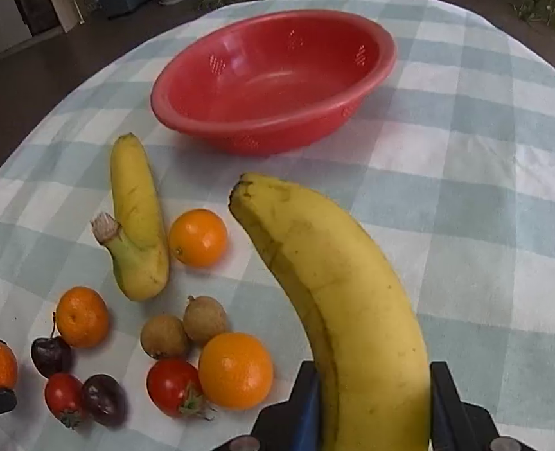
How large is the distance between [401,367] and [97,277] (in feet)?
0.798

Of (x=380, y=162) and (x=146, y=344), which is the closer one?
(x=146, y=344)

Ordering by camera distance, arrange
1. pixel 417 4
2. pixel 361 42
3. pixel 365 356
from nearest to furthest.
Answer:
pixel 365 356 < pixel 361 42 < pixel 417 4

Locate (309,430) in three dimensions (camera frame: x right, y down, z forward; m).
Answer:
(0.006, 0.048, 0.083)

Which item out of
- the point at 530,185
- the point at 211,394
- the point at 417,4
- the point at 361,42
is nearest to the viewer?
the point at 211,394

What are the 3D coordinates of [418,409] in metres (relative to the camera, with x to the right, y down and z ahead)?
(0.034, 0.047, 0.087)

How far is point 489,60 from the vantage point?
0.327m

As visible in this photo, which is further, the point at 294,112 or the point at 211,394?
the point at 294,112

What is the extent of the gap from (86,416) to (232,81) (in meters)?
0.291

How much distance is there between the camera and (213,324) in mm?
199

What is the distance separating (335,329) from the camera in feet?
0.318

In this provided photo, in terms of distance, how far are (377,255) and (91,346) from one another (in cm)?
20.1

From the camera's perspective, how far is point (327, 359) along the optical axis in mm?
97

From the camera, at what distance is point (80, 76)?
1.728 m

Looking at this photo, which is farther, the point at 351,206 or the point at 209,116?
the point at 209,116

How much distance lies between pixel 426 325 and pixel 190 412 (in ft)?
0.423

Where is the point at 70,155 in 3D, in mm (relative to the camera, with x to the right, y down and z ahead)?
(-227, -80, 381)

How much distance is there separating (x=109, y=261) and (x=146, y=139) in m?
0.132

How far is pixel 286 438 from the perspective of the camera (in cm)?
7.4

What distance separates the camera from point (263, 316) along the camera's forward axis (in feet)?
0.703

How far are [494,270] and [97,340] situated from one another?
0.796 ft

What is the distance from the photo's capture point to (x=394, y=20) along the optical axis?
1.319ft

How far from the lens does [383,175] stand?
0.255 m
